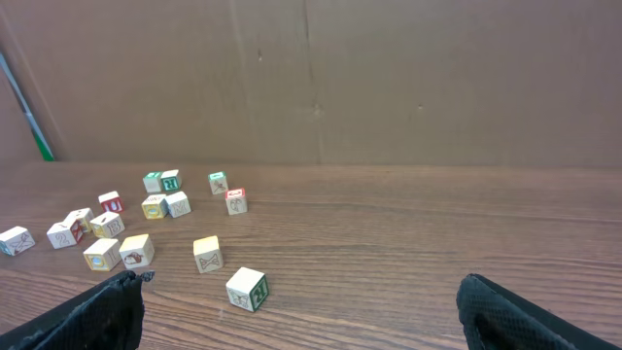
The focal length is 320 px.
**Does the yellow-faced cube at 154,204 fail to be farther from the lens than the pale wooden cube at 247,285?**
no

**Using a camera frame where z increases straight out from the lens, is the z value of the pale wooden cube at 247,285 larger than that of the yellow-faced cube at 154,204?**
no

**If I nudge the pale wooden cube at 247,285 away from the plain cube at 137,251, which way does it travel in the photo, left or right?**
right

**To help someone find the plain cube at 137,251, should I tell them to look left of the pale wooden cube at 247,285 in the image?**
yes

